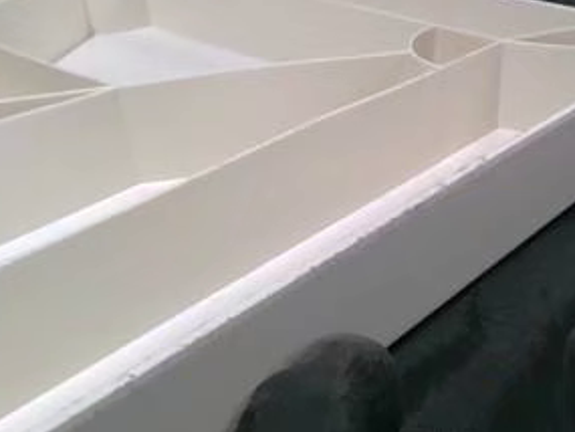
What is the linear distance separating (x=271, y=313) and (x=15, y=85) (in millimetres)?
160

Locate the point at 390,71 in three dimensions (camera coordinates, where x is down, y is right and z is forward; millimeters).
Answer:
(-44, 32, 252)

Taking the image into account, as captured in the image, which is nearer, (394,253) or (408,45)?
(394,253)

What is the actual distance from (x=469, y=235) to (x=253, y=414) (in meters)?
0.114

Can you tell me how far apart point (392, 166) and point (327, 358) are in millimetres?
147

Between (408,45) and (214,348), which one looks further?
(408,45)

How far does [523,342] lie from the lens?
16.6 centimetres

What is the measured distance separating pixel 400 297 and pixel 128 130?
10.2cm

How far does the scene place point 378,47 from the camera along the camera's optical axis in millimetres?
291

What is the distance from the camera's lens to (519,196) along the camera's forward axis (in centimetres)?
19.0

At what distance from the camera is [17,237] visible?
0.222 m

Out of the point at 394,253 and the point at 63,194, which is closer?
the point at 394,253

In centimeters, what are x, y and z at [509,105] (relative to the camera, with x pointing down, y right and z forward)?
(-3.5, 7.0, 25.5)

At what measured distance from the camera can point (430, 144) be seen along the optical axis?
0.802 feet

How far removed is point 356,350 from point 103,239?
0.313ft

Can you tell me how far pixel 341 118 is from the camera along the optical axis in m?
0.221

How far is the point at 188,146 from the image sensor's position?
0.242 m

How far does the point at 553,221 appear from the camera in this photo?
20.8 centimetres

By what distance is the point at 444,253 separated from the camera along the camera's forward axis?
17.5 cm

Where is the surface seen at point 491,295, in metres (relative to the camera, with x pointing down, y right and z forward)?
(0.018, 0.047, 0.183)

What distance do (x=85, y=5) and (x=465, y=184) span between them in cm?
27.0
